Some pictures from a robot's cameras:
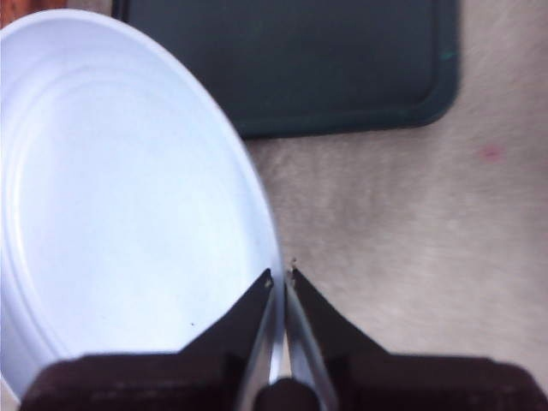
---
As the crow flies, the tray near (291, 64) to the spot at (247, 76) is 0.034 m.
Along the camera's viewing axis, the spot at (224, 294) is 0.158 m out.
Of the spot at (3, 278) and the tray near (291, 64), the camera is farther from the tray near (291, 64).
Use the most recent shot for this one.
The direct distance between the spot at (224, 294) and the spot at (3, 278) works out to 0.128 m.
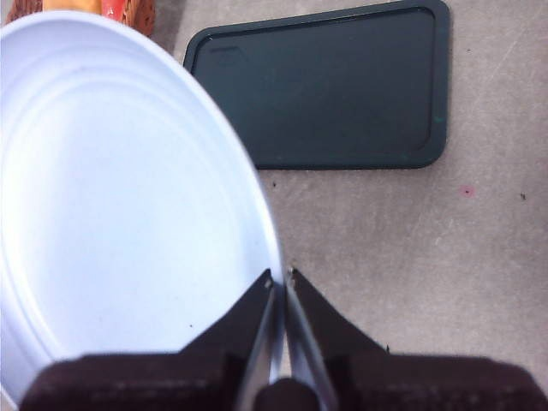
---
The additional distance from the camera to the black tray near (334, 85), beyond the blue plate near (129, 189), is 0.188 m.
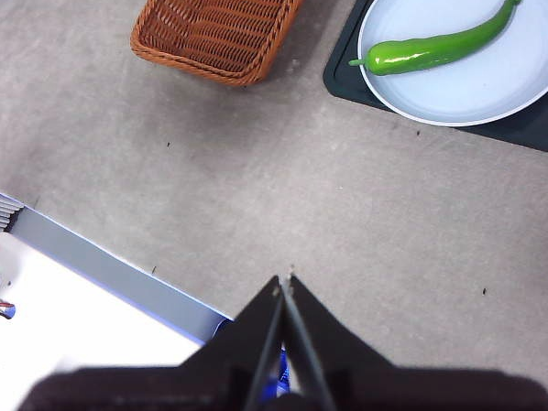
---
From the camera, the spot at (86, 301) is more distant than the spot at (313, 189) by 0.074 m.
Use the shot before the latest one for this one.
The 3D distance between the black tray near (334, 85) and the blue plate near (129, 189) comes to 0.244 m.
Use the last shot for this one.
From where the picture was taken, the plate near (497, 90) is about 0.395 m away.
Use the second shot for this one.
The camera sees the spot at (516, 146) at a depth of 0.295 m.
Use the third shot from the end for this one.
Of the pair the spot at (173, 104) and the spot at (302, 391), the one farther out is the spot at (173, 104).
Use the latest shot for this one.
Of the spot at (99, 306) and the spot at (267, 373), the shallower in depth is the spot at (267, 373).
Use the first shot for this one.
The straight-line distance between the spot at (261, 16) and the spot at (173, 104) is 0.164 m.
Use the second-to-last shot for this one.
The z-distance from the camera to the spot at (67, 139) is 0.175 m.
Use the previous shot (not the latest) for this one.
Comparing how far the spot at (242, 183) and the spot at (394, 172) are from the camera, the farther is the spot at (394, 172).
